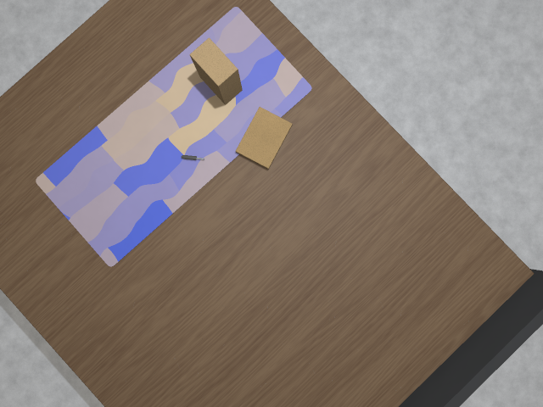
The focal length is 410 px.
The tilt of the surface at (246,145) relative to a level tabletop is 0 degrees.
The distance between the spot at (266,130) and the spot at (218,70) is 17.1 cm.
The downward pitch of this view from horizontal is 86 degrees.
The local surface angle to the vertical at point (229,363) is 90 degrees.
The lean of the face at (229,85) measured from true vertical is 0 degrees.
